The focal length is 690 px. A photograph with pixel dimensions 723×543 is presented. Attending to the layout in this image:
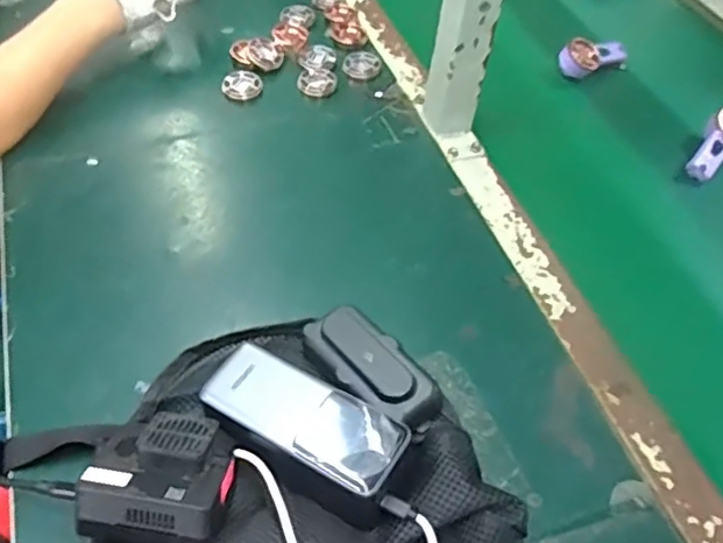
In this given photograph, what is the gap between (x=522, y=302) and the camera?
54.4cm

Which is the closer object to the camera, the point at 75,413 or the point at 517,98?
the point at 75,413

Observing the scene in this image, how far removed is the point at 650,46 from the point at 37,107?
0.672 m

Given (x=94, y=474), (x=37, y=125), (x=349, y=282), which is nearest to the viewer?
(x=94, y=474)

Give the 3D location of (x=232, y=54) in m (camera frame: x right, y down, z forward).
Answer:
(-0.137, -0.229, 0.720)

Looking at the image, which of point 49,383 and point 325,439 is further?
point 49,383

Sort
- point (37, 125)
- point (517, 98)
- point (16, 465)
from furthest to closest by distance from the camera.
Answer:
point (517, 98) > point (37, 125) > point (16, 465)

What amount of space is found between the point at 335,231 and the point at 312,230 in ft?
0.065

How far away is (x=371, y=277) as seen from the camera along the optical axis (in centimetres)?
55.5

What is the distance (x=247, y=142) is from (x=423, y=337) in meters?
0.264

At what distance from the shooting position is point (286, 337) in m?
0.504

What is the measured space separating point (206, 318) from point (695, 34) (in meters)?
0.683

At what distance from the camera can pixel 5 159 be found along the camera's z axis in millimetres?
608

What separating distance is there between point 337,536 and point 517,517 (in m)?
0.106

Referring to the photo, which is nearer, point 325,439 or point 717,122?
point 325,439

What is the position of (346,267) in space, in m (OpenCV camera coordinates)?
(-0.013, -0.003, 0.560)

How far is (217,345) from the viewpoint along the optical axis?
19.14 inches

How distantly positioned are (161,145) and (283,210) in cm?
14.3

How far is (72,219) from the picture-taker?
1.898 feet

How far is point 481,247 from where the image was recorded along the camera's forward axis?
576 millimetres

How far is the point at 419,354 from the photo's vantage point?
0.514 m

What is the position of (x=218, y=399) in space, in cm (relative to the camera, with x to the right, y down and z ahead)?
(-8.9, 7.9, 42.4)

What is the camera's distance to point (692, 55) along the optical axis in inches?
31.88
